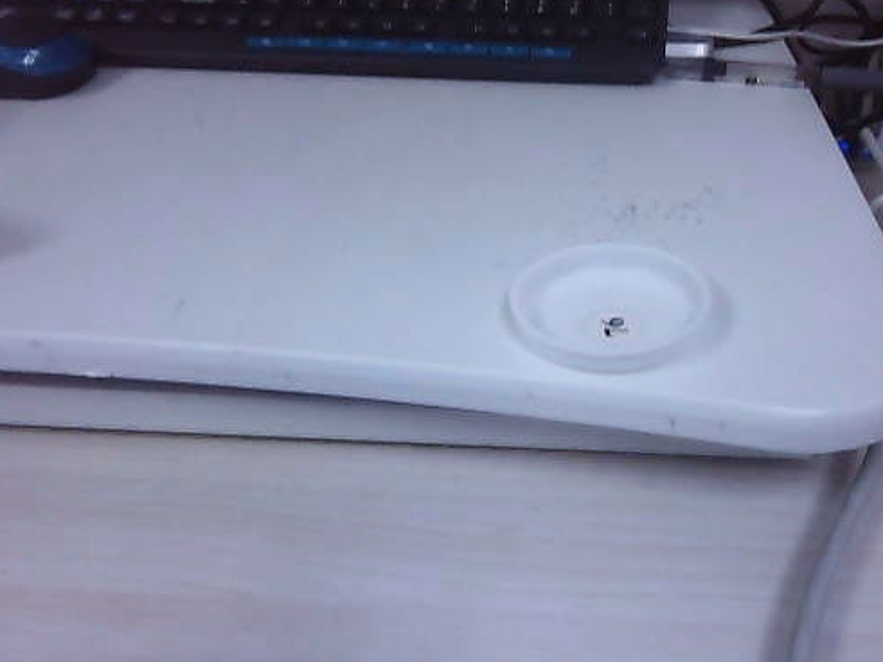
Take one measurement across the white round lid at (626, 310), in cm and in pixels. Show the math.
Physical span ≈ 6.9 cm
Endpoints: (508, 310), (713, 310)
Apparent span = 713 - 508 = 205 px
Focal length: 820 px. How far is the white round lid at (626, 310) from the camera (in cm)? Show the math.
Distance from the camera = focal length · physical span / apparent span = 820 · 6.9 / 205 = 27.6 cm
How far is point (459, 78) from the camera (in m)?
0.458
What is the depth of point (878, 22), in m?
0.588
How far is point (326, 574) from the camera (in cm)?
27.0
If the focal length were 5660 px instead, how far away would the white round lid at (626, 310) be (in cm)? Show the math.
Distance from the camera = focal length · physical span / apparent span = 5660 · 6.9 / 205 = 190.5 cm
